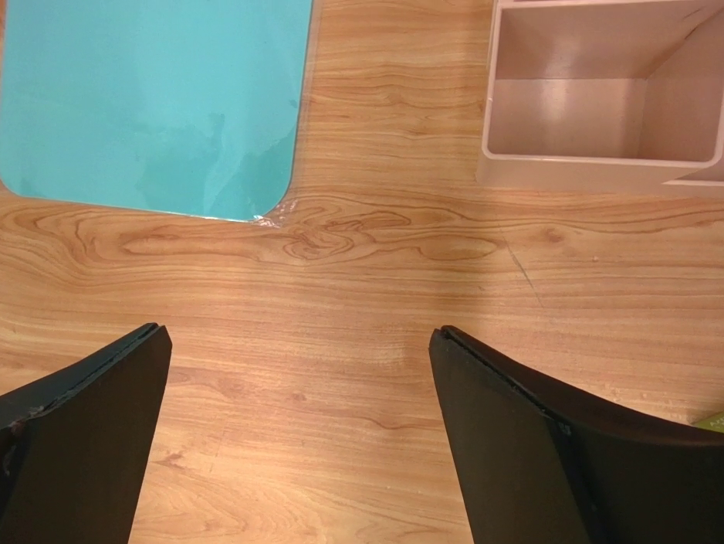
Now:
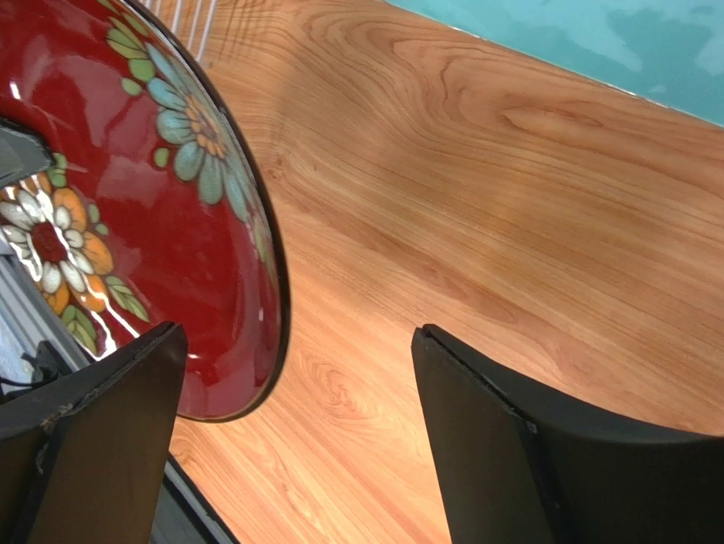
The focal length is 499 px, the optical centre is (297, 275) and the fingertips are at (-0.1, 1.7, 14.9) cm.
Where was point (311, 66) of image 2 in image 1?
out of view
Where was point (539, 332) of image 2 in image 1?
[204, 378]
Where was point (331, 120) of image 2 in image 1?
[12, 290]
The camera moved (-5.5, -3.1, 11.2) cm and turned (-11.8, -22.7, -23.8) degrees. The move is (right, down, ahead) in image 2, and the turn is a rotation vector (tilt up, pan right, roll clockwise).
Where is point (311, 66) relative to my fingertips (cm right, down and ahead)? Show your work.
In image 1: out of view, so can't triangulate
Depth ≈ 33.8 cm
Right of the camera ≈ 0.9 cm
Down from the camera ≈ -14.3 cm
Offset = (right, down, depth) − fingertips = (0.9, -14.3, 33.8) − (-0.1, 1.7, 14.9) = (1.0, -16.0, 18.9) cm
Would closing now pinch that exact spot? no
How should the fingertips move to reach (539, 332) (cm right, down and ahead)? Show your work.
In image 1: (204, 378)
Lens distortion: small
With the camera's turn undone = (204, 378) rotated by (11.8, 22.7, 23.8) degrees = (387, 271)
Parallax in x = 387 − 539 = -152 px
Pixels from centre = 387 − 297 = 90 px
Depth = (focal length × move right − pixels from centre × move ahead) / parallax = (499 × (-5.5) − 90 × 11.2) / (-152) = (-2744.5 − 1008) / (-152) = -3752.5 / (-152) = 24.7 cm
Right of the camera = (x − centre x) × depth / focal length = (539 − 297) × 24.7 / 499 = 12.0 cm
Down from the camera = (y − centre y) × depth / focal length = (332 − 275) × 24.7 / 499 = 2.8 cm
Offset = (right, down, depth) − fingertips = (12.0, 2.8, 24.7) − (-0.1, 1.7, 14.9) = (12.1, 1.1, 9.8) cm
Would closing now pinch that exact spot? no
